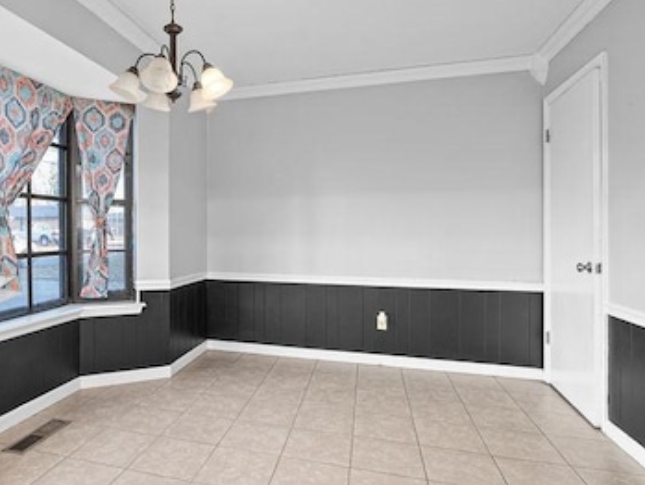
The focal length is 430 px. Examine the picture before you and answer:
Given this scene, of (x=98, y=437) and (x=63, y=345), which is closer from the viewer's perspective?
(x=98, y=437)

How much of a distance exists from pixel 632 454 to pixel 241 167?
11.2 ft

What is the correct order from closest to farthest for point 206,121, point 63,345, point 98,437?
point 98,437, point 63,345, point 206,121

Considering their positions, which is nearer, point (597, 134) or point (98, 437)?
point (98, 437)

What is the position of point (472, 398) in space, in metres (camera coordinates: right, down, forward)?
(1.01, 1.12, 3.46)

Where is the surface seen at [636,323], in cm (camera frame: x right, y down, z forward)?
(160, 41, 270)

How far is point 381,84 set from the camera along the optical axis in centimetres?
396

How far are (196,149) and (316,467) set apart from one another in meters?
2.88

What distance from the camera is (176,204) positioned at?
3.50 metres

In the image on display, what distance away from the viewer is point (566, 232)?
3496 mm

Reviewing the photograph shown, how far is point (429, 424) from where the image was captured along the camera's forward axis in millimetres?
2971

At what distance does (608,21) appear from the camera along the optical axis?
284 cm

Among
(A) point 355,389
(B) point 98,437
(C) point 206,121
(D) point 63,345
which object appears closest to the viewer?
(B) point 98,437

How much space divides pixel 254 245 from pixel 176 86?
8.11 ft

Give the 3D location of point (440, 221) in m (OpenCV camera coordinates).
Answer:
(0.95, -0.20, 4.01)

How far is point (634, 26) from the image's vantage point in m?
2.59

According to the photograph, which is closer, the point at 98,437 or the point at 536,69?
the point at 98,437

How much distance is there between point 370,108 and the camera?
13.1 ft

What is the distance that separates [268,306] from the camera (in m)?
4.18

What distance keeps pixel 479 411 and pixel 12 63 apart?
12.5 feet

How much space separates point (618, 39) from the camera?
2.75 m

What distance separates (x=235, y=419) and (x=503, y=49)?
342 centimetres

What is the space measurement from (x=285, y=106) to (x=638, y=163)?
8.67 ft
